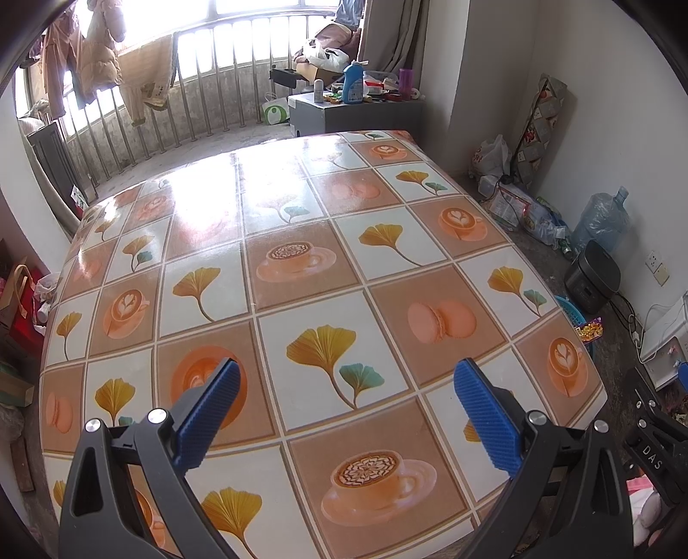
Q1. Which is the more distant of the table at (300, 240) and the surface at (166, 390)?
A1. The table at (300, 240).

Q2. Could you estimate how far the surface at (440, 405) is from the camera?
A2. Approximately 16.5 cm.

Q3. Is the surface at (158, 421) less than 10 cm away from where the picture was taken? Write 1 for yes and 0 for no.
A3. 1

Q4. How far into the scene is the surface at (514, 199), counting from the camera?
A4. It's about 105.0 cm away.

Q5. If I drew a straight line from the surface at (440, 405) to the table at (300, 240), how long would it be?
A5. It's about 19.8 cm.

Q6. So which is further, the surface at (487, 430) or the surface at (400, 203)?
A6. It's the surface at (400, 203).

